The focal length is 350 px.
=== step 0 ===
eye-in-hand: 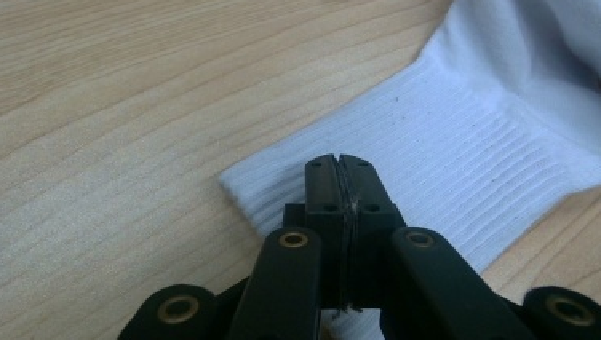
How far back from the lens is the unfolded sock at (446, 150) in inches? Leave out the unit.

4.6

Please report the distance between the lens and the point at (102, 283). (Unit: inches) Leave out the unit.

3.8

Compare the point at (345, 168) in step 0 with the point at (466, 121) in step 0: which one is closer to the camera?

point at (345, 168) in step 0

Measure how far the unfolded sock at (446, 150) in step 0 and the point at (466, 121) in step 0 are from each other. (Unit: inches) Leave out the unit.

0.7

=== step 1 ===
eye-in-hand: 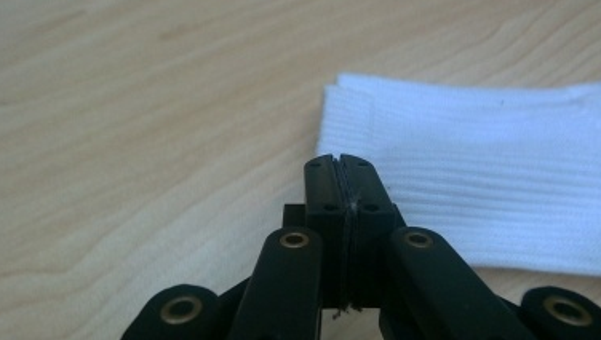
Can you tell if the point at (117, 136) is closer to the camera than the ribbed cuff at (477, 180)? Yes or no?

No.

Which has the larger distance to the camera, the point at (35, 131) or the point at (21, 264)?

point at (35, 131)

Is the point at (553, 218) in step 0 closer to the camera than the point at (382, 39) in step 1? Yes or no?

Yes.

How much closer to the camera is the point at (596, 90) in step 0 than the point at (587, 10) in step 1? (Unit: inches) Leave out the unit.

0.9

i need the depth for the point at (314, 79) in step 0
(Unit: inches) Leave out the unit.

5.2

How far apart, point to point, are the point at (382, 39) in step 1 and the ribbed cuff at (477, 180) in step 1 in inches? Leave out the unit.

4.0

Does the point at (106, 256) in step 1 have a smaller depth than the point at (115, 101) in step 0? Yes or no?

No.

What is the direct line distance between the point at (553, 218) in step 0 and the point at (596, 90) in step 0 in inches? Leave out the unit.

2.5

